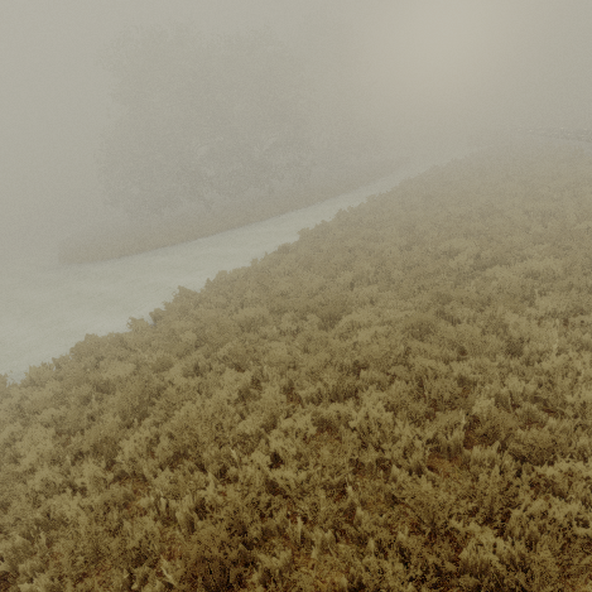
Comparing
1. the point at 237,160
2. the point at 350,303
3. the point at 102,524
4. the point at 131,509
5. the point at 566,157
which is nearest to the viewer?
the point at 102,524

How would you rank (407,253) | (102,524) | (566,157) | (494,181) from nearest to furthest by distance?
(102,524), (407,253), (494,181), (566,157)

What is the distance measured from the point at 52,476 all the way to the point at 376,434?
5134 mm

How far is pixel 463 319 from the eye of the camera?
27.6 feet

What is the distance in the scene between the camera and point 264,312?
10.8 metres

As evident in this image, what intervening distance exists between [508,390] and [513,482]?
5.74ft

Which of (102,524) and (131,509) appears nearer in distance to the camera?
(102,524)

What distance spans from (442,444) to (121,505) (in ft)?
14.7

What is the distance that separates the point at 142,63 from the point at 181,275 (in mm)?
26212

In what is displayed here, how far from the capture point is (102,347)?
10741 millimetres

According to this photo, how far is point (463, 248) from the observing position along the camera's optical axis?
12.6 meters

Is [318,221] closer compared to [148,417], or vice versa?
[148,417]

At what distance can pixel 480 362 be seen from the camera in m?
6.86

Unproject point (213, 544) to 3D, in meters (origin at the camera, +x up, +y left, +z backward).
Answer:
(-2.74, 0.90, -4.14)

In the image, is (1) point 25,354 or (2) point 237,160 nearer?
(1) point 25,354

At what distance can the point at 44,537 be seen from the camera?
190 inches

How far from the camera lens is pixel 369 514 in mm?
4679

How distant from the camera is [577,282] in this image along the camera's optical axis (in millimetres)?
8686
